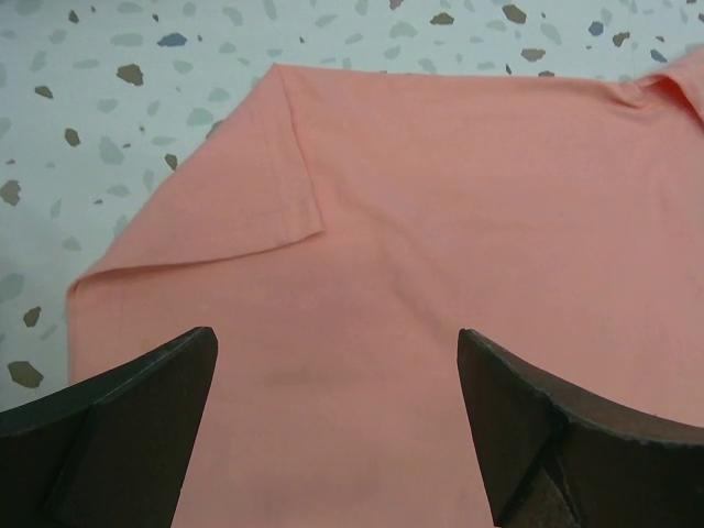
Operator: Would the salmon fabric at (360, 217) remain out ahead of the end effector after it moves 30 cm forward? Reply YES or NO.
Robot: NO.
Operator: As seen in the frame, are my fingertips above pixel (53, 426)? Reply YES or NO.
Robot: YES.
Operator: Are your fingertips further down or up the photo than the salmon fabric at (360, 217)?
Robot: Down.
